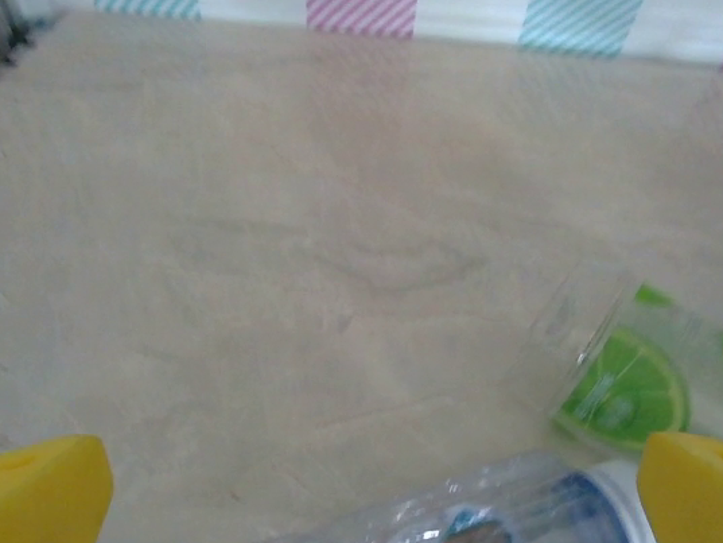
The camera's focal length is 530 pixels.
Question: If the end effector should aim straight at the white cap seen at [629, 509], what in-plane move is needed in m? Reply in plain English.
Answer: Move the gripper 0.08 meters to the right and 0.07 meters down.

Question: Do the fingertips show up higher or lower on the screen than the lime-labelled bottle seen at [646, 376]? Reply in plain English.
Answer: The fingertips are lower in the picture.

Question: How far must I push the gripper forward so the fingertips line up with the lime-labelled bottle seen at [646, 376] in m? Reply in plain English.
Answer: It's 0.07 meters.

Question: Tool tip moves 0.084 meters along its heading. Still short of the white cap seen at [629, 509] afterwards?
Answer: no

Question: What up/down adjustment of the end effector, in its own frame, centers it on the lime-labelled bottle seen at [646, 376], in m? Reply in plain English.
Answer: In the end effector's frame, the vertical correction needed to align with the lime-labelled bottle seen at [646, 376] is 0.04 meters down.

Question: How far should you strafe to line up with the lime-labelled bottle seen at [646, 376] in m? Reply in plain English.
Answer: About 0.09 meters to the right.

